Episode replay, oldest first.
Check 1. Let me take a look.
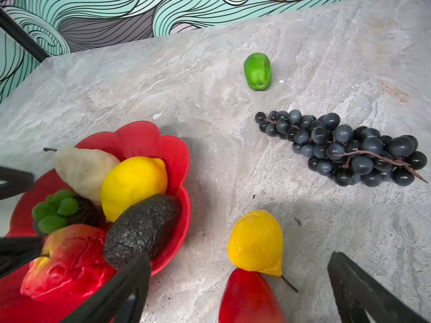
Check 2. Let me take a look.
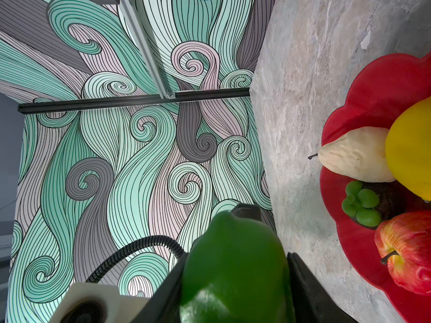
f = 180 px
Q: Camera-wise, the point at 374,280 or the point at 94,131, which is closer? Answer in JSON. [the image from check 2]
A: {"answer": "point at 374,280"}
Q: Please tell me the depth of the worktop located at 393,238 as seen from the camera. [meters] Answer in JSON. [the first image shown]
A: {"answer_m": 0.163}
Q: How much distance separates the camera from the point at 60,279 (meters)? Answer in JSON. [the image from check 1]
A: {"answer_m": 0.191}
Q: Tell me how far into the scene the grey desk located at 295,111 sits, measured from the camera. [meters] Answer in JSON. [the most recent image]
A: {"answer_m": 0.435}
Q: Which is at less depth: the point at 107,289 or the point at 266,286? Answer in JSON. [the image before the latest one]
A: {"answer": "point at 107,289"}
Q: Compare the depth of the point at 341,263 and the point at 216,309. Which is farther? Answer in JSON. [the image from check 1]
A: {"answer": "point at 216,309"}
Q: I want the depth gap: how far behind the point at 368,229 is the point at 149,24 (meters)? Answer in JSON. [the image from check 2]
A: {"answer_m": 0.330}
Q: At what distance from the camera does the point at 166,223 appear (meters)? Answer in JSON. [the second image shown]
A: {"answer_m": 0.761}
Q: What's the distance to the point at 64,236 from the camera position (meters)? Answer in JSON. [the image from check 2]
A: {"answer_m": 0.748}
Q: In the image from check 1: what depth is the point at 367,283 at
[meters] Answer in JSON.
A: {"answer_m": 0.064}
